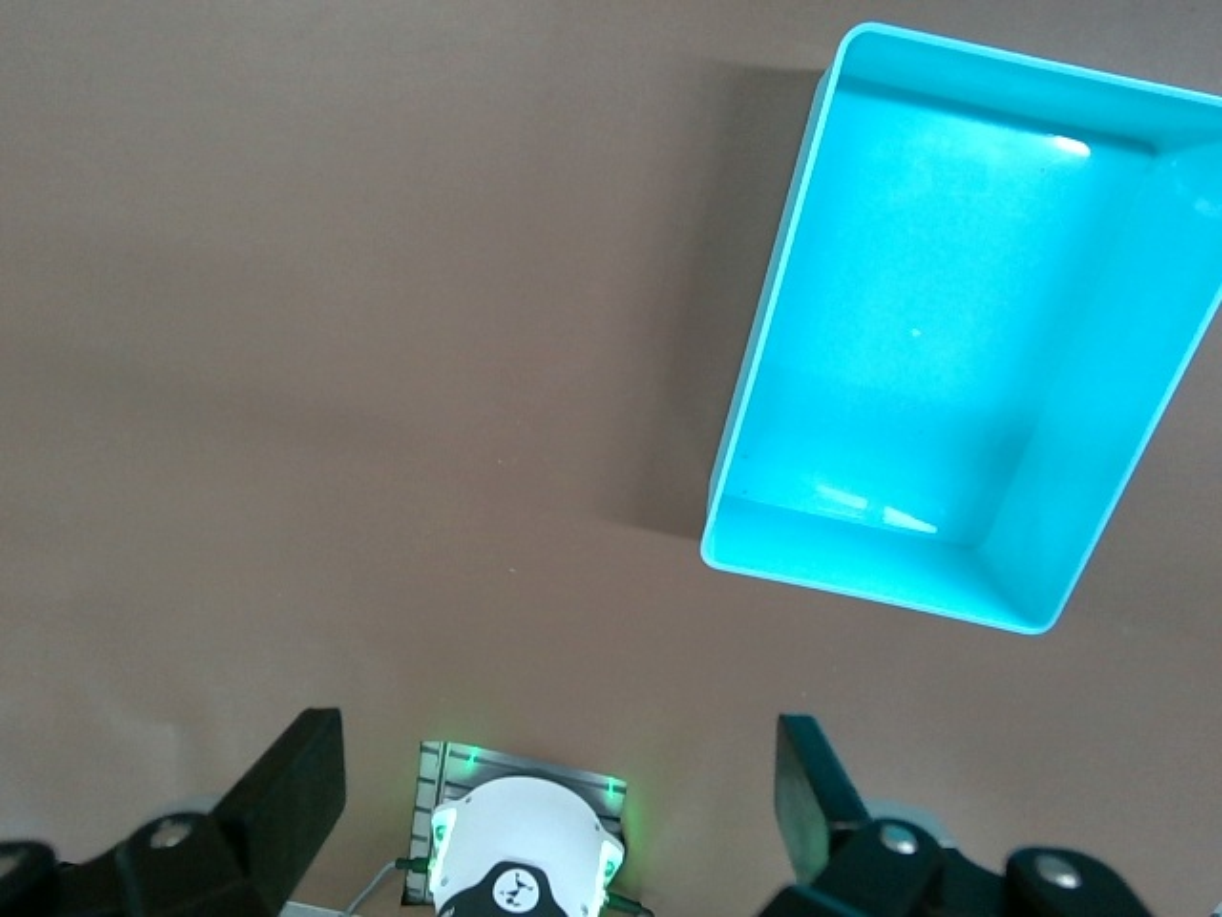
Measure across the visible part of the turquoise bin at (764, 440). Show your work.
Real span: about 24.1 cm
Opposite edges: (764, 289), (1179, 379)
Span in pixels = sqrt((1179 - 764)^2 + (379 - 289)^2) = 425 px
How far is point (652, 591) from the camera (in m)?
0.62
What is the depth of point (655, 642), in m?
0.63
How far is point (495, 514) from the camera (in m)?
0.60
